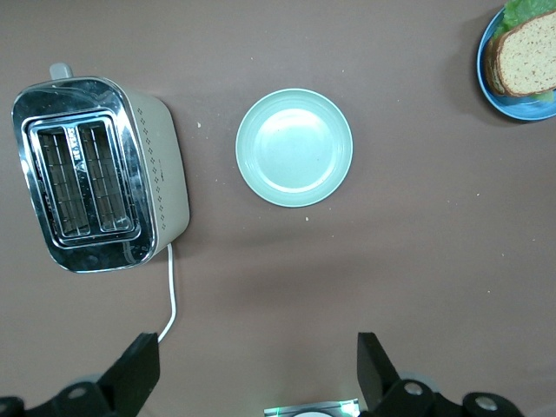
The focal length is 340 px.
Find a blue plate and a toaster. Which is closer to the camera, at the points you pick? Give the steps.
Blue plate: pixel (294, 143), depth ≈ 58.8 cm
Toaster: pixel (102, 167), depth ≈ 44.7 cm
Comparison: 44.7 < 58.8
Closer to the camera: toaster
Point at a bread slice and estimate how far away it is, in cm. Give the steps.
Location: (524, 62)
Opposite edges: (522, 23), (522, 95)
Size in pixels = 95 - 23 = 72 px
Physical size ≈ 10.4 cm
Depth = focal length × physical size / size in pixels = 340 × 10.4 / 72 = 49.1 cm
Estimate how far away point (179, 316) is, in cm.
65.7
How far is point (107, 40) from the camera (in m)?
0.562
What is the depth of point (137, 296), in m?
0.649
